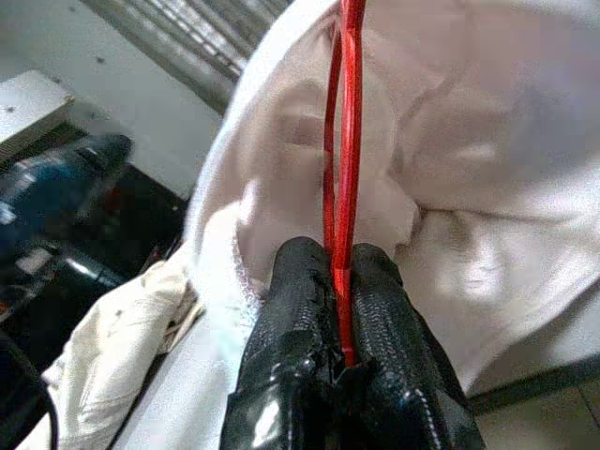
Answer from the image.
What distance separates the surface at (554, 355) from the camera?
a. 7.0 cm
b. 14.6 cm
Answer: b. 14.6 cm
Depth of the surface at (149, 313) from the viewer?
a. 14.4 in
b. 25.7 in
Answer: b. 25.7 in
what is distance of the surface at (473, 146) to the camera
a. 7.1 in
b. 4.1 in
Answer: a. 7.1 in
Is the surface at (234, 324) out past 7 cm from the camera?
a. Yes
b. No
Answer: a. Yes
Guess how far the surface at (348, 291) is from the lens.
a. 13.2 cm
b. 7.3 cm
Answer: b. 7.3 cm
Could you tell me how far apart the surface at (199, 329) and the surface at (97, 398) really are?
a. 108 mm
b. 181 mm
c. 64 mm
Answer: b. 181 mm
